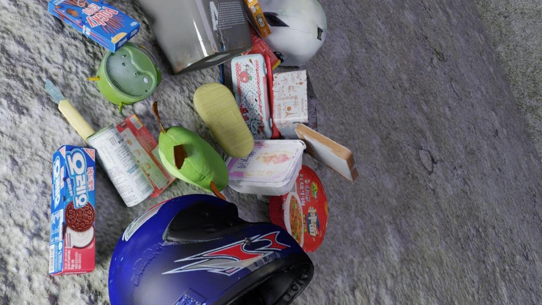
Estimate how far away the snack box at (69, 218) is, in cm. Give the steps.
Opposite edges: (72, 146), (71, 274)
True span parallel to the image plane ≈ 21.1 cm
Span in pixels = √((72 - 71)² + (274 - 146)²) = 128 px
Focal length ≈ 470 px
Distance from the camera = focal length × true span / span in pixels = 470 × 21.1 / 128 = 77.5 cm
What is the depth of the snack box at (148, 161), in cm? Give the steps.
Opposite edges: (127, 117), (164, 190)
True span parallel to the image plane ≈ 15.8 cm
Span in pixels = √((164 - 127)² + (190 - 117)²) = 82 px
Distance from the camera = focal length × true span / span in pixels = 470 × 15.8 / 82 = 90.6 cm
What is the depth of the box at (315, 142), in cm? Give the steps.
Opposite edges: (288, 71), (350, 181)
True span parallel to the image plane ≈ 28.7 cm
Span in pixels = √((350 - 288)² + (181 - 71)²) = 126 px
Distance from the camera = focal length × true span / span in pixels = 470 × 28.7 / 126 = 107.1 cm
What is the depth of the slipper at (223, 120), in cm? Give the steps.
Opposite edges: (203, 84), (247, 155)
True span parallel to the image plane ≈ 18.3 cm
Span in pixels = √((247 - 203)² + (155 - 84)²) = 84 px
Distance from the camera = focal length × true span / span in pixels = 470 × 18.3 / 84 = 102.4 cm
